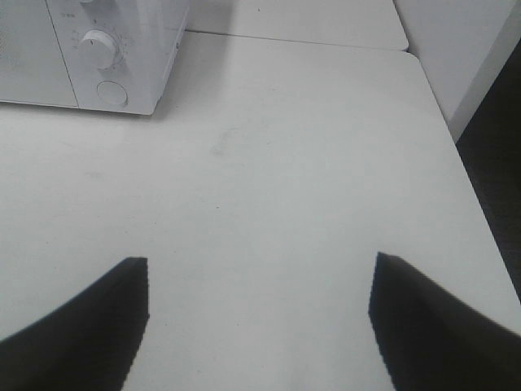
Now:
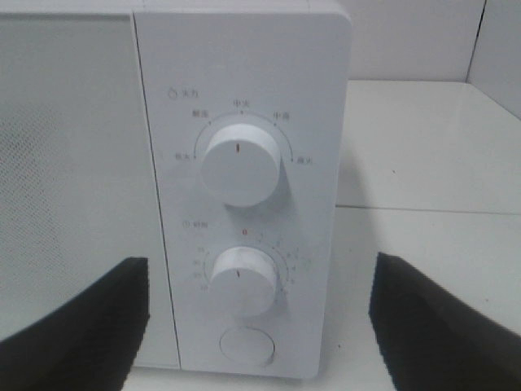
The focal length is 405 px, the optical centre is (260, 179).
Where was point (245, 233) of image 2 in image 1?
[95, 22]
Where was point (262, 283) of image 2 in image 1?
[105, 49]
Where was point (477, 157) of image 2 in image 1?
[328, 2]
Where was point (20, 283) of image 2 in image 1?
out of view
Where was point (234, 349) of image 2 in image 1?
[105, 95]
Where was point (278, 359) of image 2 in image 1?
[131, 102]
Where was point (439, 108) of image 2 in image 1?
out of view
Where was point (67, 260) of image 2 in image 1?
[2, 36]
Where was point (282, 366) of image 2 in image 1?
[133, 106]
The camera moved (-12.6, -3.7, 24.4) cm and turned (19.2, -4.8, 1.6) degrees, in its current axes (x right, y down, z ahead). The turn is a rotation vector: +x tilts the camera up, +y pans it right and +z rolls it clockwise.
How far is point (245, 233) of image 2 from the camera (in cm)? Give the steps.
Same point in image 1: (95, 22)
Lens distortion: small
Corrected for the turn = (95, 22) rotated by (-19.2, 4.8, -1.6) degrees = (141, 171)
Shift in x = 141 - 245 = -104 px
Pixels from centre = 141 - 260 = -119 px
Depth = (focal length * move right - pixels from centre * move ahead) / shift = (405 * (-12.6) - (-119) * 24.4) / (-104) = (-5103 - (-2903.6)) / (-104) = -2199.4 / (-104) = 21.1 cm
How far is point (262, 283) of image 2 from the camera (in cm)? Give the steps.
Same point in image 1: (105, 49)
Lens distortion: small
Corrected for the turn = (105, 49) rotated by (-19.2, 4.8, -1.6) degrees = (148, 194)
Shift in x = 148 - 262 = -114 px
Pixels from centre = 148 - 260 = -112 px
Depth = (focal length * move right - pixels from centre * move ahead) / shift = (405 * (-12.6) - (-112) * 24.4) / (-114) = (-5103 - (-2732.8)) / (-114) = -2370.2 / (-114) = 20.8 cm
